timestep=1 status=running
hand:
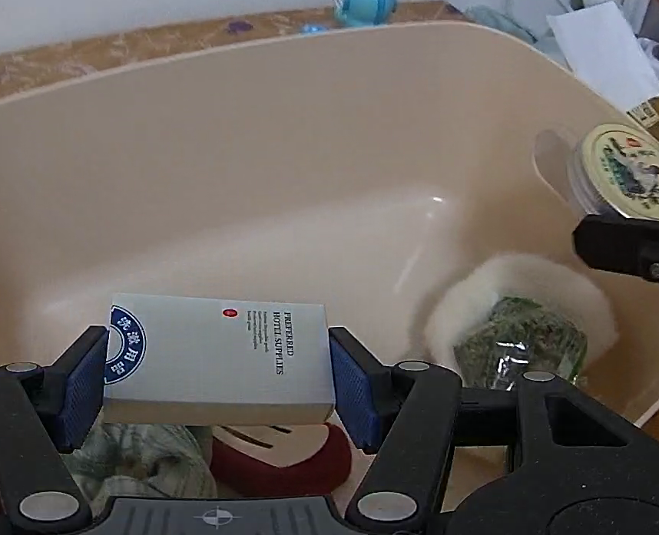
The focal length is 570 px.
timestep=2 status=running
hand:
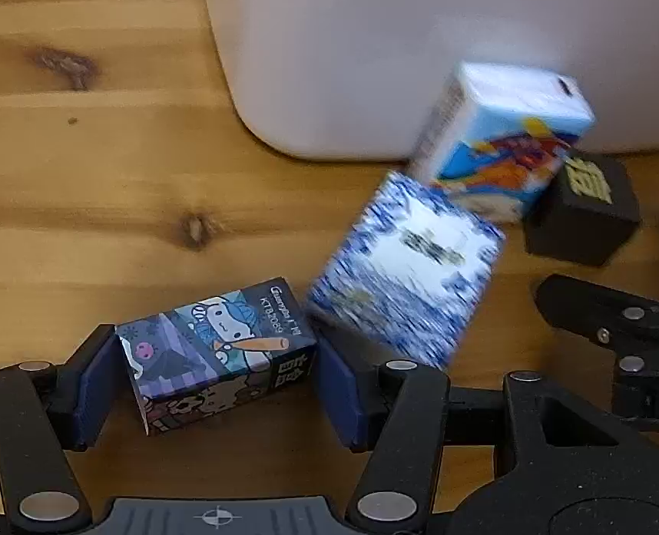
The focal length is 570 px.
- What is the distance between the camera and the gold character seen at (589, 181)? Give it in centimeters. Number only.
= 20.4
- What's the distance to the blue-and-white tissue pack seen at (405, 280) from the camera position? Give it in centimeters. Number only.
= 17.3
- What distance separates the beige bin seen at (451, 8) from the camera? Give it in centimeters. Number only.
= 15.2
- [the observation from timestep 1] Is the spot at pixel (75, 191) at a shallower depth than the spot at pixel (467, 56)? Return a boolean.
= true
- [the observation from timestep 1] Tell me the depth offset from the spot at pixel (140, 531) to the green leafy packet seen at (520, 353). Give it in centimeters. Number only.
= 16.7
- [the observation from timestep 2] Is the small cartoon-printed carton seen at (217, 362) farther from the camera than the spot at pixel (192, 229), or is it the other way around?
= spot at pixel (192, 229)
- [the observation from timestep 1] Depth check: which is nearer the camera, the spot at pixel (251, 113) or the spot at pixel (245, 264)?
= spot at pixel (251, 113)
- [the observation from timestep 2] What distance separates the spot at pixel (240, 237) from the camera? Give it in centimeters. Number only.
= 19.6
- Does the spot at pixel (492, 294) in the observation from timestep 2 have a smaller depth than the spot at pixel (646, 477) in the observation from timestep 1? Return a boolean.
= false
